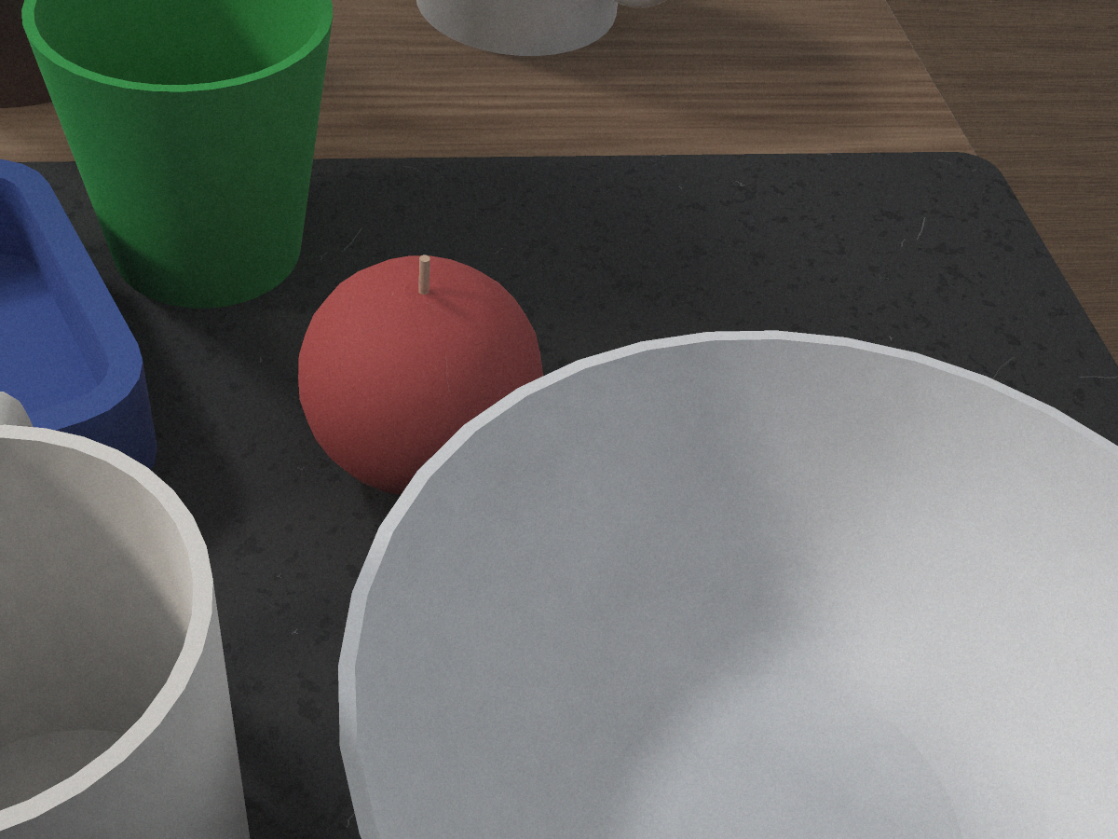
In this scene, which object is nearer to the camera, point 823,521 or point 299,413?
point 823,521

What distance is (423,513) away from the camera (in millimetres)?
283

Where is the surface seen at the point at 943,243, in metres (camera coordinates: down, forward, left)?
(-0.058, 0.458, -0.127)

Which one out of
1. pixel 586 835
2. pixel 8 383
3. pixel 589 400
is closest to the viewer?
pixel 586 835

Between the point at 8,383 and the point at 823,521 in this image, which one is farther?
the point at 8,383

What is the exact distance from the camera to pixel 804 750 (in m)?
0.315

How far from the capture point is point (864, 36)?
547mm

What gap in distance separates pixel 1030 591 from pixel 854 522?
0.141ft

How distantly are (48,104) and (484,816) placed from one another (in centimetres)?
30.5

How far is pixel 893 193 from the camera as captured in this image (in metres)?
0.475

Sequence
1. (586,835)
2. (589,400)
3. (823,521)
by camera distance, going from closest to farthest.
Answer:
1. (586,835)
2. (589,400)
3. (823,521)

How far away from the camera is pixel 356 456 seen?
1.094ft

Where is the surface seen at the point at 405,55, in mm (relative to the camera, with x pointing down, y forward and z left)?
(-133, 507, 56)

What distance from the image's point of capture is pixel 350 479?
36.4 cm

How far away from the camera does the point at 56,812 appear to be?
191 mm

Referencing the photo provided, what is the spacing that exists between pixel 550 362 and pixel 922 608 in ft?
0.424

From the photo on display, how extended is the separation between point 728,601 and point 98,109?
7.78 inches

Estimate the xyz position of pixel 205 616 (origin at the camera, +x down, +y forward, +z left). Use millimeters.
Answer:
(30, 214, 55)

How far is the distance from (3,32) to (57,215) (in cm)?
10.3

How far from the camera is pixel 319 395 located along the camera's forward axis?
1.090 feet

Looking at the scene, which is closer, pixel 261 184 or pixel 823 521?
pixel 823 521

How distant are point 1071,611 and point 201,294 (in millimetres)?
248

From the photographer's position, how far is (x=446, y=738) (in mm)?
282
